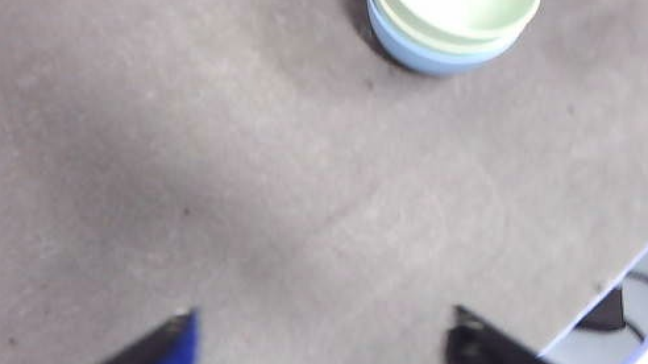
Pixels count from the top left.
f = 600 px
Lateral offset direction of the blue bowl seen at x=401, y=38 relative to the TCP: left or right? Right.
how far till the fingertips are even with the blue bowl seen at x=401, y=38 389 mm.
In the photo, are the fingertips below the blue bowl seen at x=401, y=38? Yes.
